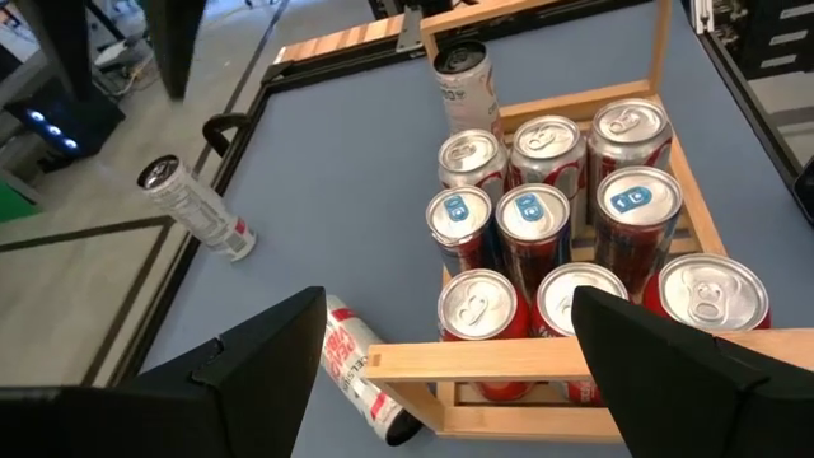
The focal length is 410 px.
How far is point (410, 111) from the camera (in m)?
0.670
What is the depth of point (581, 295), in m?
0.101
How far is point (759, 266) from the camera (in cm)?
36.7
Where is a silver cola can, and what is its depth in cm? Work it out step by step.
Pixel: (550, 157)
Endpoints: (510, 176), (586, 176)
Size in pixels = 586 - 510 = 76 px
Real size ≈ 6.4 cm
Distance from the camera = focal length * real size / size in pixels = 410 * 6.4 / 76 = 34.5 cm
